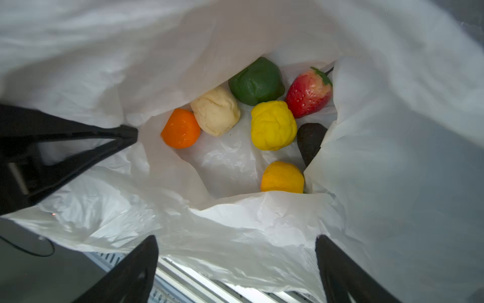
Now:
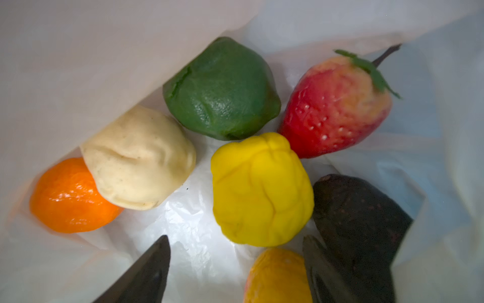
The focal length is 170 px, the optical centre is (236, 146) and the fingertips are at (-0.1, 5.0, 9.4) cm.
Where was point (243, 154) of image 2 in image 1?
[268, 105]
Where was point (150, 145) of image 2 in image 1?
[226, 100]
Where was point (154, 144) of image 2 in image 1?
[228, 100]
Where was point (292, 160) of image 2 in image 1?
[288, 110]
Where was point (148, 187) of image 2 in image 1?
[224, 118]
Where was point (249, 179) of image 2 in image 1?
[270, 114]
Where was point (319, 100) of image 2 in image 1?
[301, 87]
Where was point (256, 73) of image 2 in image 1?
[275, 73]
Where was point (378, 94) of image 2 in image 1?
[324, 85]
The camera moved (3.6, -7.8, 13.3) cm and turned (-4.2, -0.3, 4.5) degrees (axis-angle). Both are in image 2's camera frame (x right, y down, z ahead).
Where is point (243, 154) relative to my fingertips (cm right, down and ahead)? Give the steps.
In image 1: (268, 105)
Lens distortion: small, but non-square pixels can throw off triangulation
Depth: about 10.1 cm
Right of the camera = (x - centre x) * depth / focal length = (243 - 236) * 10.1 / 170 = 0.4 cm
Down from the camera = (y - centre y) * depth / focal length = (154 - 146) * 10.1 / 170 = 0.5 cm
Offset = (right, down, depth) - fingertips = (0.4, 0.5, 10.1) - (-0.1, 5.0, 9.4) = (0.5, -4.5, 0.7) cm
Between the fingers? no
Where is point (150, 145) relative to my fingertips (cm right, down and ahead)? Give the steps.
In image 1: (226, 100)
Lens distortion: small
With the camera's turn undone = (226, 100) rotated by (4.2, 0.3, -4.5) degrees = (223, 87)
Disparity in x = 223 - 150 = 73 px
Pixels from centre = 223 - 236 = -13 px
Depth = (focal length * move right - pixels from centre * move ahead) / disparity = (170 * 3.6 - (-13) * 13.3) / 73 = (612 - (-172.9)) / 73 = 784.9 / 73 = 10.8 cm
Right of the camera = (x - centre x) * depth / focal length = (150 - 236) * 10.8 / 170 = -5.5 cm
Down from the camera = (y - centre y) * depth / focal length = (145 - 146) * 10.8 / 170 = -0.1 cm
Offset = (right, down, depth) - fingertips = (-5.5, -0.1, 10.8) - (-0.1, 5.0, 9.4) = (-5.4, -5.1, 1.4) cm
Between the fingers? no
